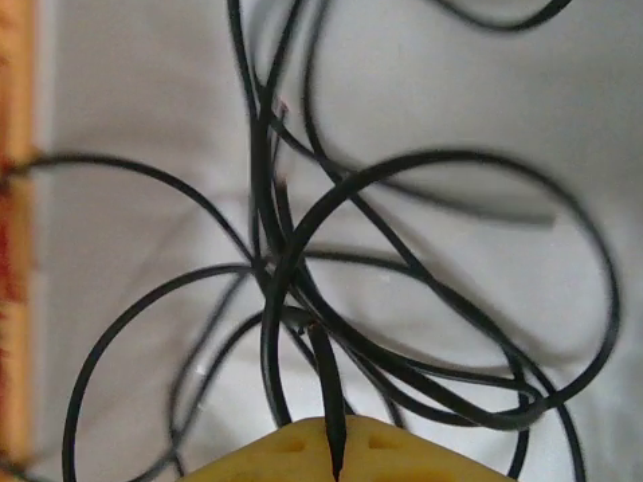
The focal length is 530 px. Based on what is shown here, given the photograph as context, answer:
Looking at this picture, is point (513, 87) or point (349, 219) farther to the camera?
point (349, 219)

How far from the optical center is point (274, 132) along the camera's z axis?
0.18 meters

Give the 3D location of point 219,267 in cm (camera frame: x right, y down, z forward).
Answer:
(-3.7, 1.0, 19.0)

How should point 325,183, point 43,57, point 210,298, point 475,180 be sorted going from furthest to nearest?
point 210,298, point 325,183, point 475,180, point 43,57

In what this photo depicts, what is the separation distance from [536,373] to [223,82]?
0.448ft

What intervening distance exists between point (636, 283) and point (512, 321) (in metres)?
0.03

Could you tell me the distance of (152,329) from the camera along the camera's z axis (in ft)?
0.59

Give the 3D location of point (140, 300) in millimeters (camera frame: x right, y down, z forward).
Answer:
(-60, 19, 173)

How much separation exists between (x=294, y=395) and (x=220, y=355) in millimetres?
32

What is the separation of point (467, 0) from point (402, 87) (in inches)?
1.18

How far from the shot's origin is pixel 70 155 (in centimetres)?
14.0

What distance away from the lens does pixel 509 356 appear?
15.1 centimetres

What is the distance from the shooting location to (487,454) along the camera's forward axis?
0.16 m

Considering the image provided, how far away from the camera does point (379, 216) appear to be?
0.17 meters

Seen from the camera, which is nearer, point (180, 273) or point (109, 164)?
point (109, 164)

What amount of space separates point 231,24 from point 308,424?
0.14 metres

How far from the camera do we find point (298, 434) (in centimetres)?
8.3

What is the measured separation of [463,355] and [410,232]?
0.04 meters

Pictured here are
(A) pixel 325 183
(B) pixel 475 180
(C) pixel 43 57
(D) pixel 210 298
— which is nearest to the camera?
(C) pixel 43 57

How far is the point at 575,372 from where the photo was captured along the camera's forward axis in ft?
0.47

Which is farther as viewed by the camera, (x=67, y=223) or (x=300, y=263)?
(x=300, y=263)

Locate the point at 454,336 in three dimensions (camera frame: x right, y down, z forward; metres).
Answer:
(0.041, 0.029, 0.159)

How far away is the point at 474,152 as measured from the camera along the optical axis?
15.2 centimetres
